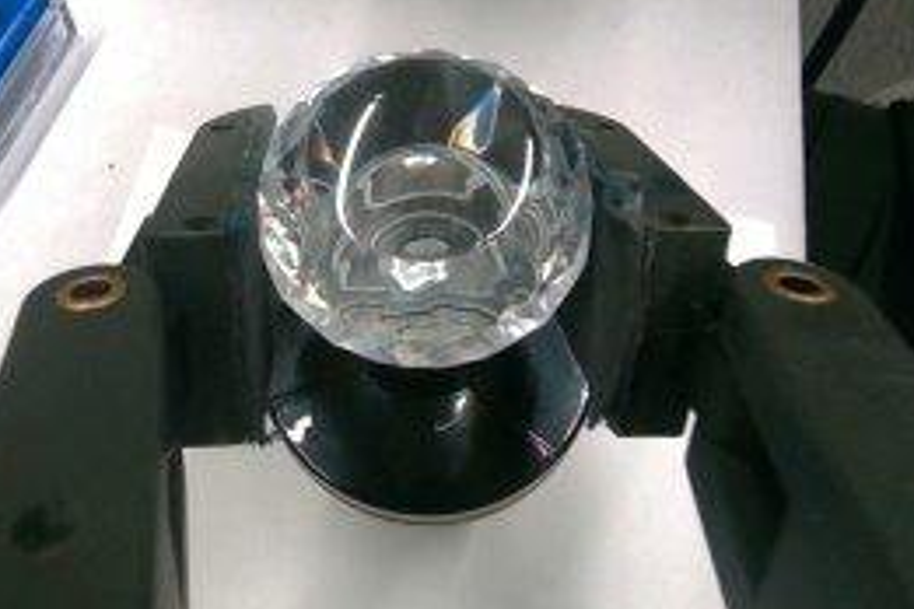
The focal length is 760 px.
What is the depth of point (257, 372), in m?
0.086
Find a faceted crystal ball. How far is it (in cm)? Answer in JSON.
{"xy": [376, 152], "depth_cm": 10.3}
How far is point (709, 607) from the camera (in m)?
0.135
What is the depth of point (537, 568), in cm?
13.8
